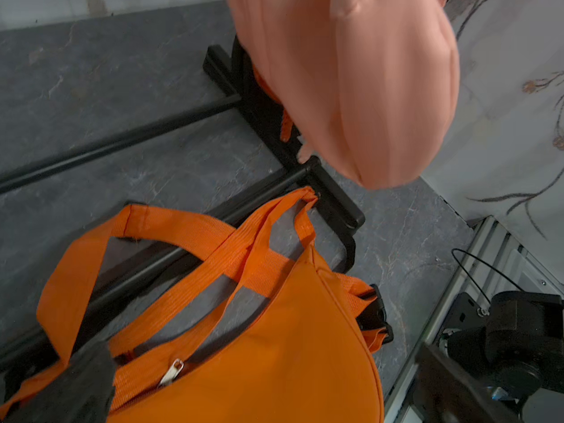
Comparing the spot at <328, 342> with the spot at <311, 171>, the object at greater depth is the spot at <311, 171>.
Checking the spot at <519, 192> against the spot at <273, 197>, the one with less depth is the spot at <273, 197>.
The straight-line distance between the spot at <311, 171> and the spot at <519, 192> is 423mm.
